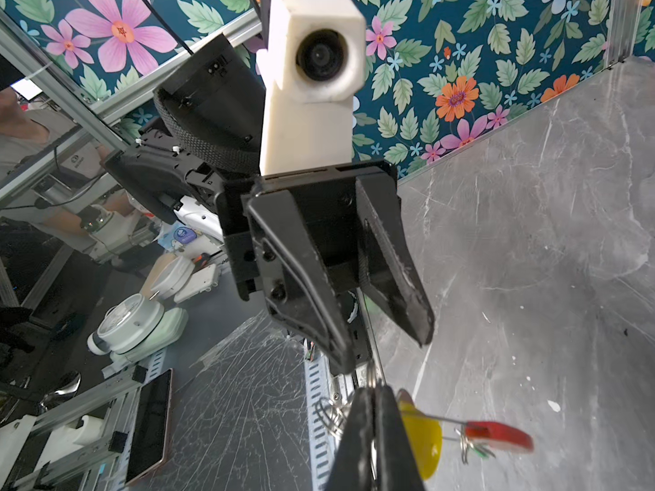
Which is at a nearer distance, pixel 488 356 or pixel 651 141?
pixel 488 356

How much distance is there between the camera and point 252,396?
1.799 ft

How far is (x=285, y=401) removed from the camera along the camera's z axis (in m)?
0.510

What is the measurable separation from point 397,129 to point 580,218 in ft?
1.340

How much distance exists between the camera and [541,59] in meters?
0.604

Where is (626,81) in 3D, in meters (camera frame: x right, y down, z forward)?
(0.608, -0.314, 0.520)

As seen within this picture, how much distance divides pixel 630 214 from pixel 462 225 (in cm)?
24.3

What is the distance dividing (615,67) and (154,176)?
2.876 feet

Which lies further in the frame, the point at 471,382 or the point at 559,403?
the point at 471,382

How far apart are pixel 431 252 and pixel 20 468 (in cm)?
89.7

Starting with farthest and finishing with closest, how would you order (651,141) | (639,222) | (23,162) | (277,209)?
(23,162)
(651,141)
(639,222)
(277,209)

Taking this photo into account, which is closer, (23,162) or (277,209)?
(277,209)

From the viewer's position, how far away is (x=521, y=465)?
12.53 inches

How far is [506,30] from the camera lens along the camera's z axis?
564 millimetres

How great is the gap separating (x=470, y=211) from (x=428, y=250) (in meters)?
0.108

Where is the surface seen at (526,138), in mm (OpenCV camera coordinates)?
(413, -210, 570)

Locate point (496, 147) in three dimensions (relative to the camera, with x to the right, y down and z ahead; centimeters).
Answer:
(36.2, -19.7, 59.6)

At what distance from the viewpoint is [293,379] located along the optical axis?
526 mm

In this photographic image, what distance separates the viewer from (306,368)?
52.4 centimetres

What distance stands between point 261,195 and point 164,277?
29.79 inches

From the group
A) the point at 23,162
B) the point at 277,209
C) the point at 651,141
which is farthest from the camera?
the point at 23,162

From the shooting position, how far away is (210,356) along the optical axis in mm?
653

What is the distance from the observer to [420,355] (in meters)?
0.442
